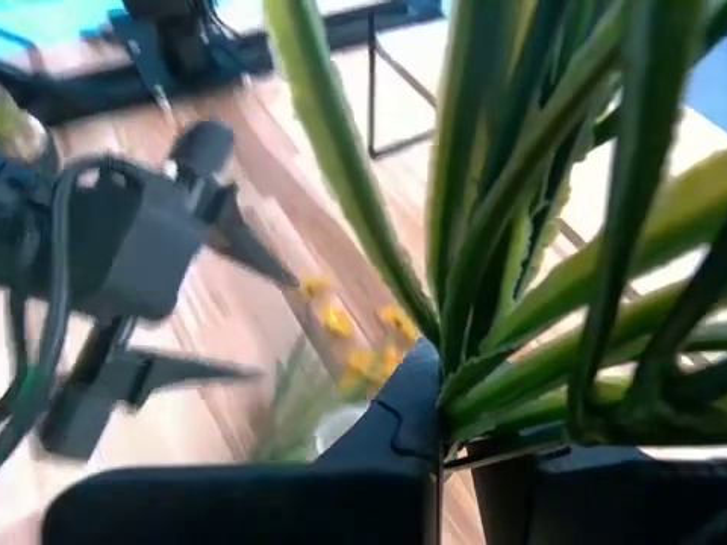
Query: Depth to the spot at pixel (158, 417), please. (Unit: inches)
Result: 16.0 inches from the camera.
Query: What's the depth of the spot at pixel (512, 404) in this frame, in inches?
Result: It's roughly 2.8 inches from the lens.
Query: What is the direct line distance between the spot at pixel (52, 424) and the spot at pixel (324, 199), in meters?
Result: Straight line: 0.359 meters.
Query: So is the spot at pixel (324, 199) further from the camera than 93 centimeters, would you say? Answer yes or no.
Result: No
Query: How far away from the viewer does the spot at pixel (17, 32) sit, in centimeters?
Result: Maybe 69.6 centimeters.
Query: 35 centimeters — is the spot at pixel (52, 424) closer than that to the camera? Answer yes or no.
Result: Yes
